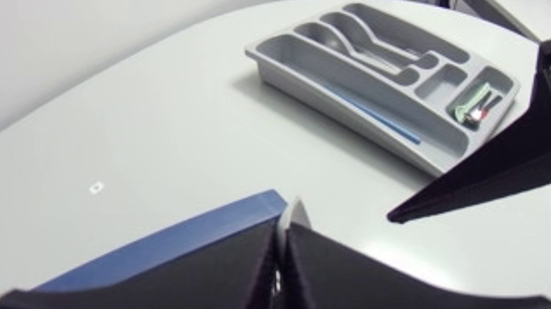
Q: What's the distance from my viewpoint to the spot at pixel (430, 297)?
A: about 48 millimeters
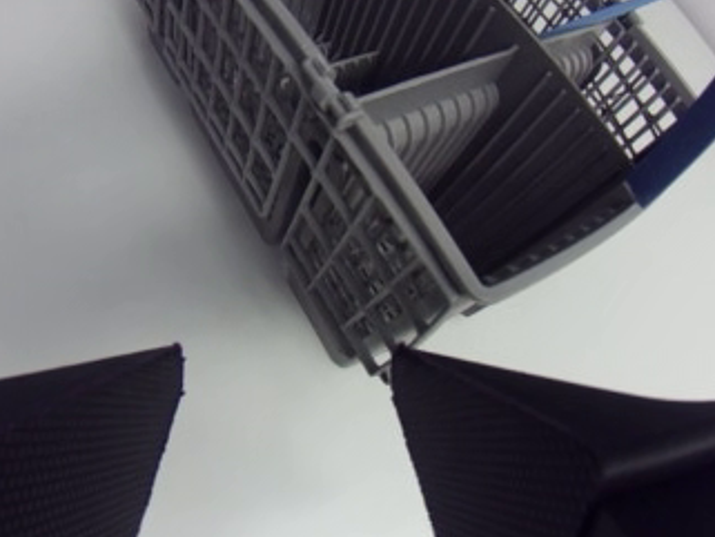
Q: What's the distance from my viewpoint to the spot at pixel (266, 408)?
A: about 196 millimeters
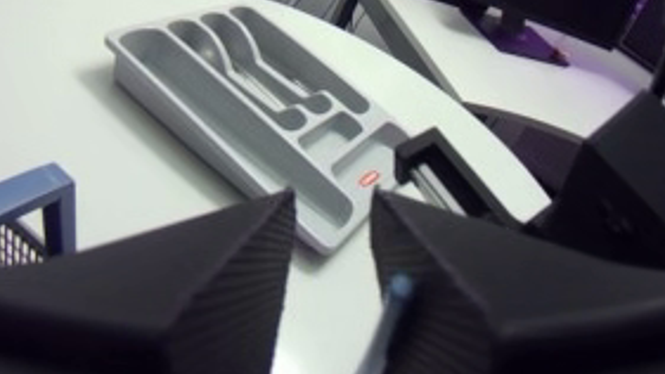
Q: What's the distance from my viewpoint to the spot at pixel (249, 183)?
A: about 542 millimeters
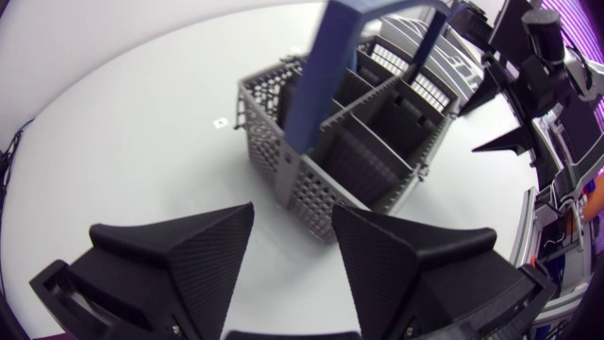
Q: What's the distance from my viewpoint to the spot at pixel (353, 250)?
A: about 78 millimeters
